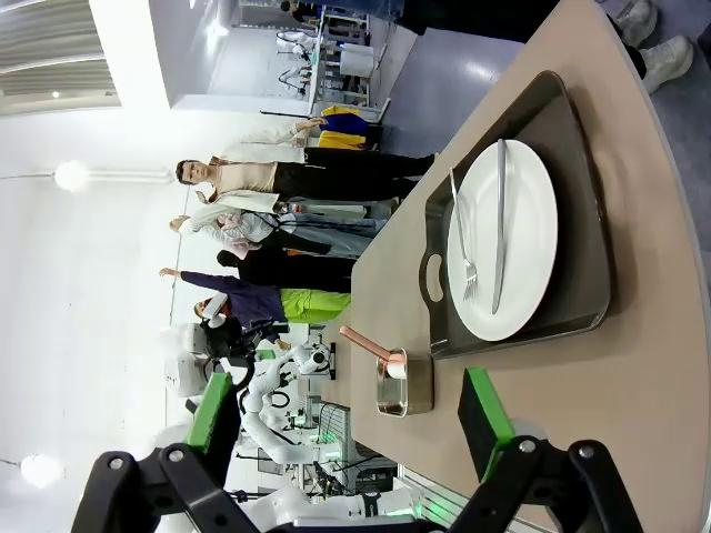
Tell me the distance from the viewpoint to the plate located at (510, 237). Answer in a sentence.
It's 1.6ft away.
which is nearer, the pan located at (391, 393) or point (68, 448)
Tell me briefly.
the pan located at (391, 393)
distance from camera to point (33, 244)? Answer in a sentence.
I'd estimate 14.9ft.
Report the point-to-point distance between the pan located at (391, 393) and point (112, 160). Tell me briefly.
About 17.7ft.
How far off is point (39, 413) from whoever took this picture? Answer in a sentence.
The camera is 13.7ft from point (39, 413).
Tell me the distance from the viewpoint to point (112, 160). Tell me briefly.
Around 15.2ft.
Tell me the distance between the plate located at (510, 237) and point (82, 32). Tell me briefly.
Straight line: 16.2ft.
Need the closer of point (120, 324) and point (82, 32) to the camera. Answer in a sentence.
Point (82, 32) is closer.
